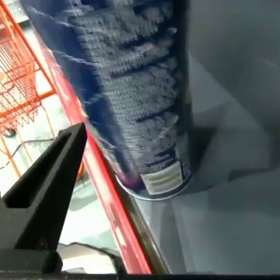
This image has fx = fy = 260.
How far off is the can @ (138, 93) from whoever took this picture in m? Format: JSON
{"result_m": 0.122}
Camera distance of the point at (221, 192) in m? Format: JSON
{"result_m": 0.200}
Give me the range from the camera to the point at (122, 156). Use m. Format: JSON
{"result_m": 0.163}
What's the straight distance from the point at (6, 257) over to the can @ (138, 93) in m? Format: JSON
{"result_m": 0.083}
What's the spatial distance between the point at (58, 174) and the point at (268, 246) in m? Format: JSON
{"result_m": 0.157}
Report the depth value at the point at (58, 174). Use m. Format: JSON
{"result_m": 0.092}
